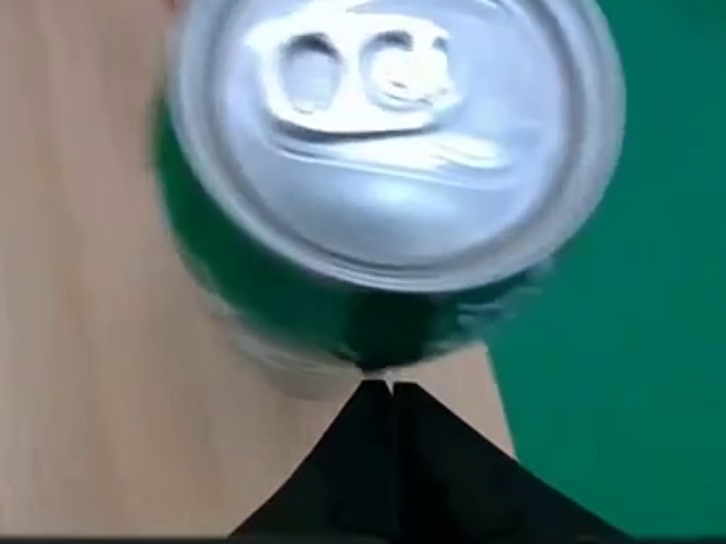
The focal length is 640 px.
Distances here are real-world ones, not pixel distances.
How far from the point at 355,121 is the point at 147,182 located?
0.134m

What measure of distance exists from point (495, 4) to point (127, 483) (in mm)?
154

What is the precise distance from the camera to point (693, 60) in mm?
281

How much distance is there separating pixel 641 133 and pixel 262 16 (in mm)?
227

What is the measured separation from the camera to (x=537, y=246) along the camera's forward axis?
0.080 meters

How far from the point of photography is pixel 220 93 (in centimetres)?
7.8

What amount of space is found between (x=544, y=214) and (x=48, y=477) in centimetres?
15.7

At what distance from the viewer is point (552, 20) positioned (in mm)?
87

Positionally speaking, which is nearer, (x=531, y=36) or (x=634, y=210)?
(x=531, y=36)

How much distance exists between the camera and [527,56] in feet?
0.281

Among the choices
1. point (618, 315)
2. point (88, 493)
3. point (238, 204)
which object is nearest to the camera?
point (238, 204)

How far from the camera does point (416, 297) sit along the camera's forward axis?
7.8 centimetres

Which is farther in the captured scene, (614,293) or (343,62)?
(614,293)

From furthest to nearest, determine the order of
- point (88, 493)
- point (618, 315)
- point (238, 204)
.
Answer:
point (618, 315) > point (88, 493) > point (238, 204)

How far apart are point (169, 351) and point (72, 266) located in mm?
39

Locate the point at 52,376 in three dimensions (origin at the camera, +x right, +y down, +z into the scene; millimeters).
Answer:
(-89, 30, 179)

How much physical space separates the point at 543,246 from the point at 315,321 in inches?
1.18

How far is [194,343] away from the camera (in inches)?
7.35

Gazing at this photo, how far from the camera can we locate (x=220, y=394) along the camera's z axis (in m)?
0.184

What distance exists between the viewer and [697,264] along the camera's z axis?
257 millimetres

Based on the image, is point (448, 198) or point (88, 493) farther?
point (88, 493)

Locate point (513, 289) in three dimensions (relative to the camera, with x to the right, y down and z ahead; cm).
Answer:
(1.9, 0.2, 8.2)

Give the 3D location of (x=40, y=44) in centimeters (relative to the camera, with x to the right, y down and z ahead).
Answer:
(-10.2, -7.2, 20.0)
